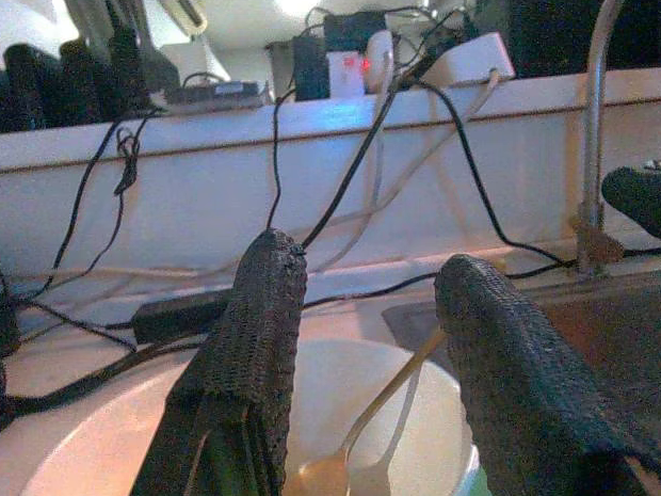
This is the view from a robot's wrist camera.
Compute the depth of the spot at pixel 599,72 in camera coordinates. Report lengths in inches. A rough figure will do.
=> 18
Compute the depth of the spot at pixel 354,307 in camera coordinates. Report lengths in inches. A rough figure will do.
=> 19
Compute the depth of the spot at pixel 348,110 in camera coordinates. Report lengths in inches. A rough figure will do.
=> 19
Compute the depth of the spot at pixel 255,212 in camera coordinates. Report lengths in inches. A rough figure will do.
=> 20
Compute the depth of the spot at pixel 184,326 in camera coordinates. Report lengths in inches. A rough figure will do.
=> 19
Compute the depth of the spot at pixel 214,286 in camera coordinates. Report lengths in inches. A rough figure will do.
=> 21
